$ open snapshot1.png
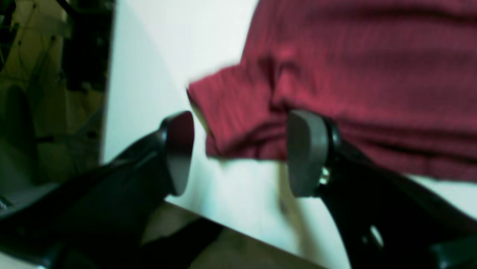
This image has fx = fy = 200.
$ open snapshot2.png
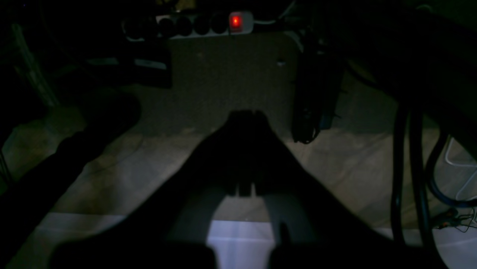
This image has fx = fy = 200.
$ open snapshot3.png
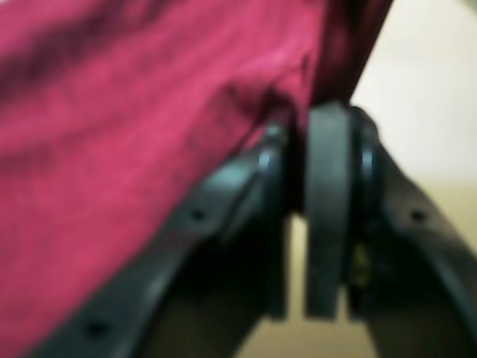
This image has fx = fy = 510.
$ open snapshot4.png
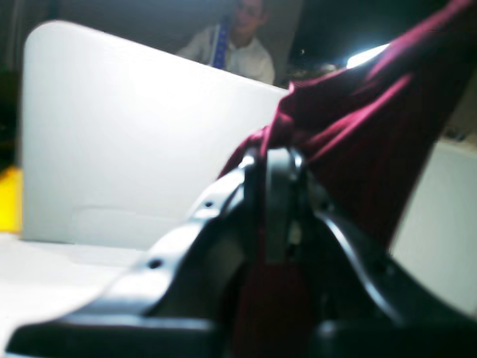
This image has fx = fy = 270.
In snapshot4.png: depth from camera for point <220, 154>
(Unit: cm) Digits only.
63.9

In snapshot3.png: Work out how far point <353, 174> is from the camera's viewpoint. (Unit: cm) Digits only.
9.9

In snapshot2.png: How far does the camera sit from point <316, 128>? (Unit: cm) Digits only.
72.9

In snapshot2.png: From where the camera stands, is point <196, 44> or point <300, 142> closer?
point <196, 44>

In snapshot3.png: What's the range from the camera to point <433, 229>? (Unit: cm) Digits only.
7.8

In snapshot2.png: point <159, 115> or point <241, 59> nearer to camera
point <241, 59>

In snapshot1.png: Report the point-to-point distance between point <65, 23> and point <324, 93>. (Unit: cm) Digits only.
107.9

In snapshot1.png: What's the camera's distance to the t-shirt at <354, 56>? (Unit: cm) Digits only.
13.7

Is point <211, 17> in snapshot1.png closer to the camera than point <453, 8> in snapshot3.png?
yes

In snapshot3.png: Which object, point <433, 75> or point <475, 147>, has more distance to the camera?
point <433, 75>

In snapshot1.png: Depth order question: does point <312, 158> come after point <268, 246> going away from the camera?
no

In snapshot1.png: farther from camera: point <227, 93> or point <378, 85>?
point <227, 93>

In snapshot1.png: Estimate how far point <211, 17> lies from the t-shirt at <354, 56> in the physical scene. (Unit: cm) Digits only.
12.1

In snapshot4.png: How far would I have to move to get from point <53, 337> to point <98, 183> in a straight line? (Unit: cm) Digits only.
63.9

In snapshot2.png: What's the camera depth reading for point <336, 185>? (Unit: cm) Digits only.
95.4

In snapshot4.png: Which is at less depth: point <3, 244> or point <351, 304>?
point <351, 304>

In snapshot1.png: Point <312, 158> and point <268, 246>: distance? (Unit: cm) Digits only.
12.2

